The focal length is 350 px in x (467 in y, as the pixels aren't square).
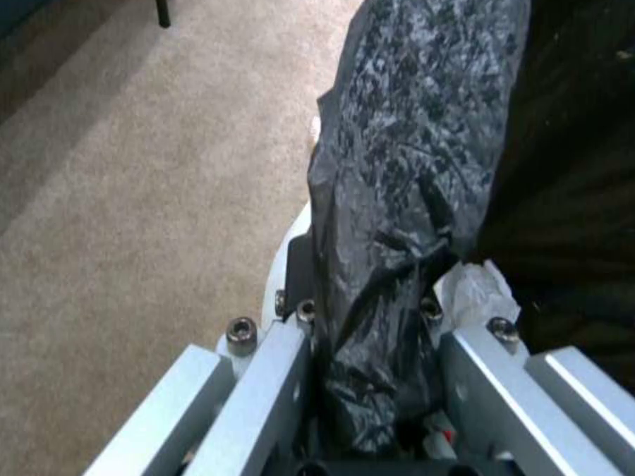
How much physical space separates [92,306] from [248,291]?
0.215 m

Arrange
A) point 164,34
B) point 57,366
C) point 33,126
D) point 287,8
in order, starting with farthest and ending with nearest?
1. point 287,8
2. point 164,34
3. point 33,126
4. point 57,366

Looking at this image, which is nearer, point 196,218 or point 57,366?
point 57,366

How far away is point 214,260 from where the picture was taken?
54.2cm

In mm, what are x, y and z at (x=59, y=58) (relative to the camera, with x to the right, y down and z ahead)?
(-520, -272, 682)

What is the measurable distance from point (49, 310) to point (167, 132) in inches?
11.75

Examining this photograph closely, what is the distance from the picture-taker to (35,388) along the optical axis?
16.43 inches

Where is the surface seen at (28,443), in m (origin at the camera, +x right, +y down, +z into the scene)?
(-0.331, 0.177, 0.392)

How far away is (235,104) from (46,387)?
0.482 m

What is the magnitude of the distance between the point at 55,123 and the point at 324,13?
0.669 meters

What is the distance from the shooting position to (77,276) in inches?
19.26

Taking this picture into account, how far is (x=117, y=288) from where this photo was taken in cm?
49.3

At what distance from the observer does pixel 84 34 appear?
28.72 inches

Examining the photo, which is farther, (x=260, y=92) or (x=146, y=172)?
(x=260, y=92)

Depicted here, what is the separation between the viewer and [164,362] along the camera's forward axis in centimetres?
45.8

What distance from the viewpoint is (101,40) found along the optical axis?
730mm

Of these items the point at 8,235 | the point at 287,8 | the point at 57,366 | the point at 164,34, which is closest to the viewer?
the point at 57,366

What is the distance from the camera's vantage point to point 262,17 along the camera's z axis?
880 mm

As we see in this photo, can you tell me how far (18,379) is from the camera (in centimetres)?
41.8

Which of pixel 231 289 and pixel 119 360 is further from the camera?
pixel 231 289

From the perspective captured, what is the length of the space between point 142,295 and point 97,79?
39.5 centimetres

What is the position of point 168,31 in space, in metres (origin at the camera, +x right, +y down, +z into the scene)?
(-0.342, -0.358, 0.785)

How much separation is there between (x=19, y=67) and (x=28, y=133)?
0.487 feet
